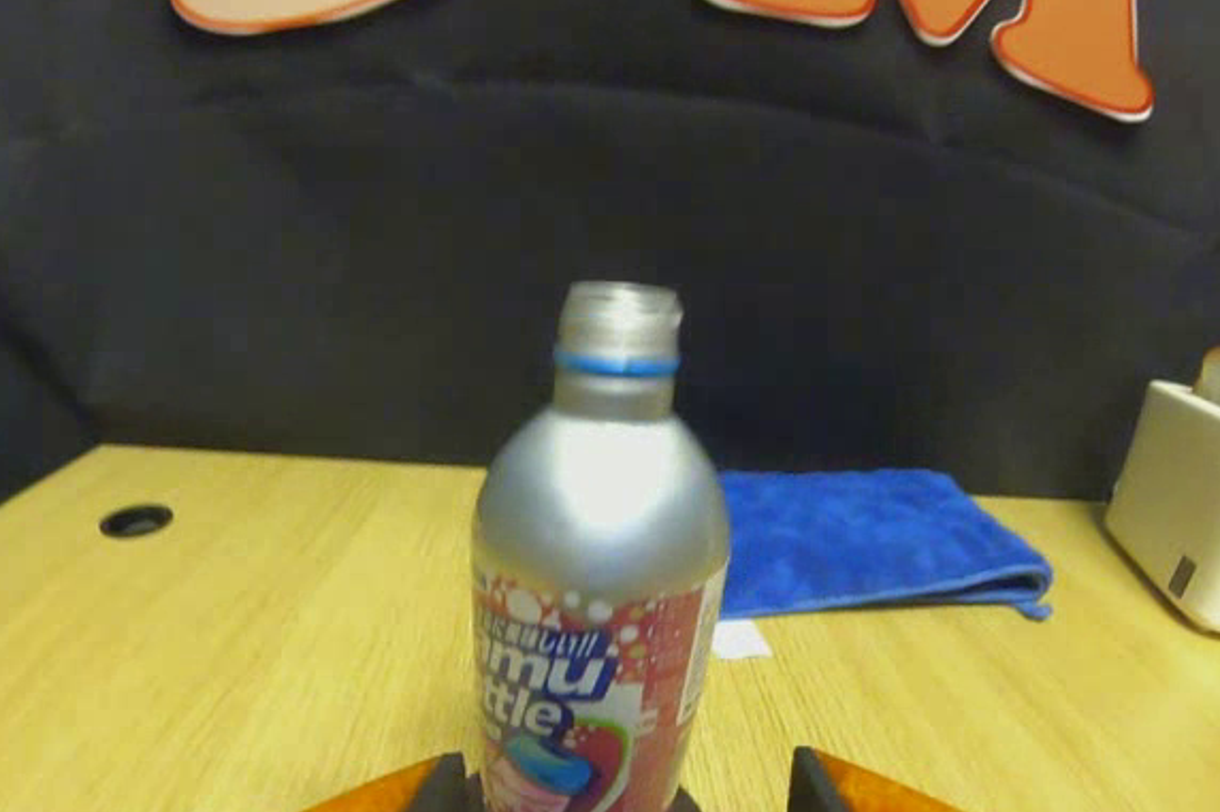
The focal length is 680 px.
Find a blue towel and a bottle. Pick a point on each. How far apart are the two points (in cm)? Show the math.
Blue towel: at (854, 538), depth ≈ 40.3 cm
Bottle: at (598, 521), depth ≈ 12.7 cm
Difference in the image plane ≈ 15.2 cm
Depth difference = 40.3 − 12.7 = 27.6 cm
Straight-line distance = √(difference in the image plane² + depth difference²) = √(15.2² + 27.6²) = 31.5 cm
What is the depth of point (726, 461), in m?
0.48
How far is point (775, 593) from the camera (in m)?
0.35
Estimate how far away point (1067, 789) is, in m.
0.22
